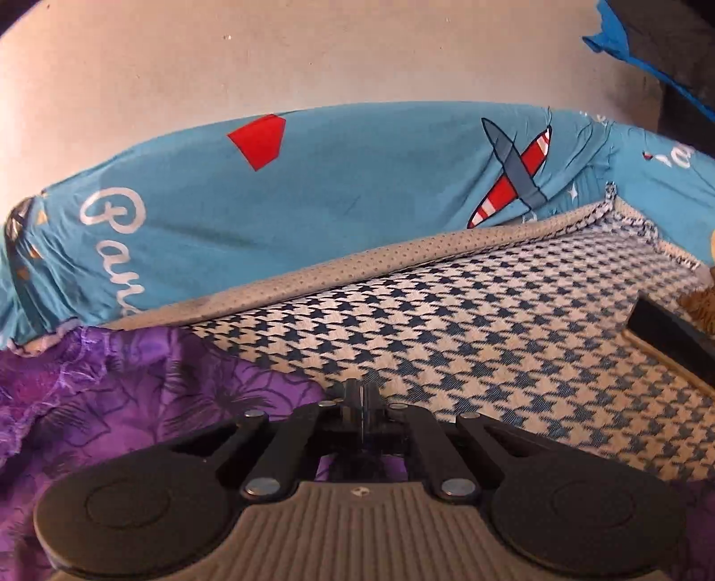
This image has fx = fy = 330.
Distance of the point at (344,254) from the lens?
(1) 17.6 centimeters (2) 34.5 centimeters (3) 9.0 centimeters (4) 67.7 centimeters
2

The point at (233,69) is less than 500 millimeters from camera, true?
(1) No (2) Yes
2

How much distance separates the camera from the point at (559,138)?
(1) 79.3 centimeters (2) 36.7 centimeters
2

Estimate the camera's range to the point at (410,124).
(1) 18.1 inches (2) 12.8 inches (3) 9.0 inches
2

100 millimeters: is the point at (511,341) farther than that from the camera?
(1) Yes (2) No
1

